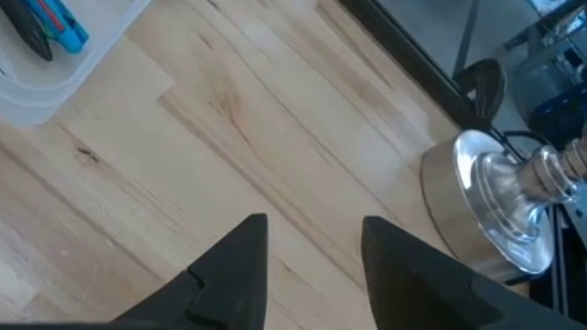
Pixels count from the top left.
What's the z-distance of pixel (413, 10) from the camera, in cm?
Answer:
It's roughly 279.2 cm from the lens.
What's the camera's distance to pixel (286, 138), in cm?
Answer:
It's roughly 29.4 cm from the lens.
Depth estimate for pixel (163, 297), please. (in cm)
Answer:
Looks like 6.5 cm.
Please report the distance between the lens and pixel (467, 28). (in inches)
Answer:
Roughly 125.9 in.
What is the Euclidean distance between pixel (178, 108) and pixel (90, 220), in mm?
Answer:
Looks like 85 mm.
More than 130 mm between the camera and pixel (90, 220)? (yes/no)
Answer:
yes
